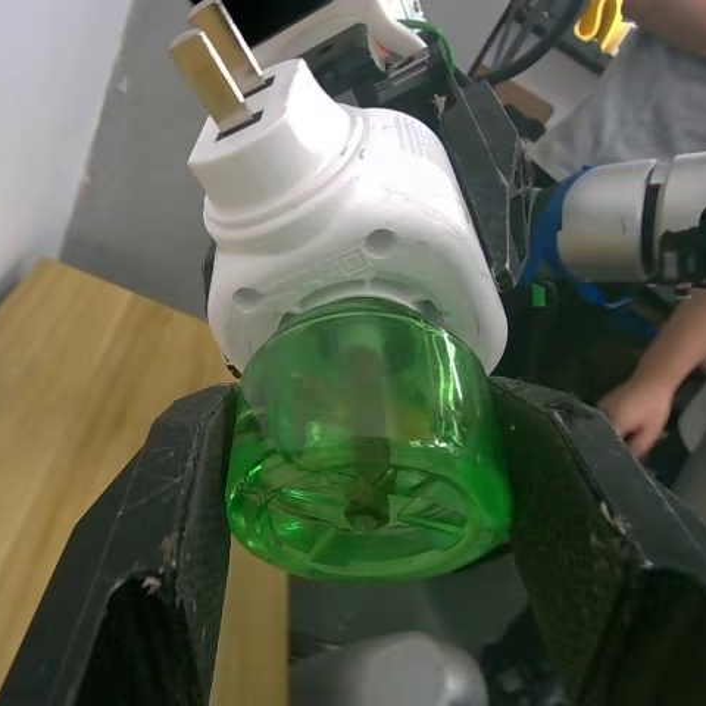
### how wide the green bottle seen at (368,477) is (mm)? Just the number.
38

### How far is the green bottle seen at (368,477) from me, looking through this camera (mm)? Just the number.
79

